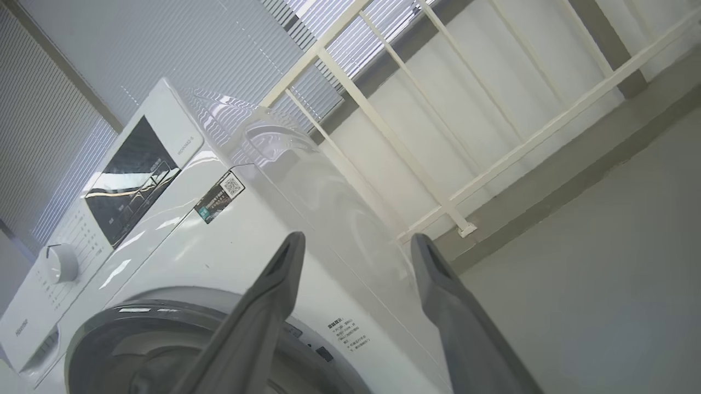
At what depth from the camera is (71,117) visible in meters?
1.205

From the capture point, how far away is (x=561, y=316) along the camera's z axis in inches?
25.51

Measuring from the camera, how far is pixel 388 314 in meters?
0.328

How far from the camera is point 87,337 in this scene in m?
0.291

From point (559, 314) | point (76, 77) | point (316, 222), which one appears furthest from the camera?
point (76, 77)

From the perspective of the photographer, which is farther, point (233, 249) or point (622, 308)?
point (622, 308)

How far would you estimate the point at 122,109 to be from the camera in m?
1.177

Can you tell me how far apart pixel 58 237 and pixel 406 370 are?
18.41 inches

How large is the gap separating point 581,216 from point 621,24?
0.685m

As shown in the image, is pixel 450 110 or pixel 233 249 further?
pixel 450 110

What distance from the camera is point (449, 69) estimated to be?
3.310ft

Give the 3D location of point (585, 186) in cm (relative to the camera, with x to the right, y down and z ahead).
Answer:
(78.1, -2.2, 88.9)

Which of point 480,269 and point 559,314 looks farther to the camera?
point 480,269

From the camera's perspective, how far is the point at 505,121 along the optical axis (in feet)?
3.369

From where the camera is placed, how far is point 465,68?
100.2 centimetres

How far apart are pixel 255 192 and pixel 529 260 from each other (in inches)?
36.33

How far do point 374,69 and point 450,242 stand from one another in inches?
29.22

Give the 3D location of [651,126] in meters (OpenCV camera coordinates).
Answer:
(0.988, -0.220, 0.850)

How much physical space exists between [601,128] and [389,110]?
84.4 centimetres

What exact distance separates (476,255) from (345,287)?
2.833ft

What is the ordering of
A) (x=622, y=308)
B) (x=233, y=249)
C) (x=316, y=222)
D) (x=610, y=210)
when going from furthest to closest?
(x=610, y=210) > (x=622, y=308) > (x=316, y=222) > (x=233, y=249)

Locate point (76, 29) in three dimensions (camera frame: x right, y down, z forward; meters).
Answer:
(-1.171, -0.707, 1.116)

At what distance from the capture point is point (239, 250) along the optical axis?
0.290 metres
